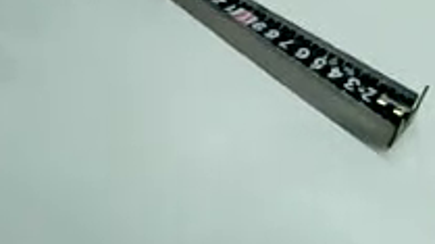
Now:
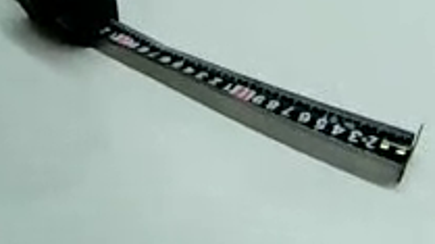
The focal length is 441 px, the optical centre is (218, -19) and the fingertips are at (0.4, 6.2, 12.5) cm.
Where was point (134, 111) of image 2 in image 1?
[136, 23]
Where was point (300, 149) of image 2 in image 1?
[293, 88]
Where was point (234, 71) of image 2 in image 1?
out of view
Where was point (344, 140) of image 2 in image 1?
[339, 86]
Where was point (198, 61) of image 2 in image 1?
out of view
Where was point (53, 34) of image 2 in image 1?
out of view
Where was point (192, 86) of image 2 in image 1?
[195, 3]
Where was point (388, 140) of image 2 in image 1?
[387, 96]
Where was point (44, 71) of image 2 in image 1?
out of view
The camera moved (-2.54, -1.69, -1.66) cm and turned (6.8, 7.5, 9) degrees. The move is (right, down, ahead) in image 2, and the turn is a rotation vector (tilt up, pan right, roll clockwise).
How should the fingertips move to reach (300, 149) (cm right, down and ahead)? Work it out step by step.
Same point in image 1: (293, 88)
Lens distortion: too large to triangulate
Depth ≈ 22.2 cm
Right of the camera ≈ 4.4 cm
Down from the camera ≈ 9.0 cm
From the fingertips = (right, down, depth) - fingertips = (4.4, 9.0, 22.2) - (0.4, 6.2, 12.5) = (4.0, 2.8, 9.7) cm
Between the fingers? no
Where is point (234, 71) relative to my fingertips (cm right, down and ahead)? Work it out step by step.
Same point in image 1: out of view, so can't triangulate
Depth ≈ 26.7 cm
Right of the camera = (x - centre x) * depth / focal length = (234 - 218) * 26.7 / 441 = 1.0 cm
Down from the camera = (y - centre y) * depth / focal length = (71 - (-19)) * 26.7 / 441 = 5.4 cm
From the fingertips = (right, down, depth) - fingertips = (1.0, 5.4, 26.7) - (0.4, 6.2, 12.5) = (0.6, -0.8, 14.2) cm
Between the fingers? no
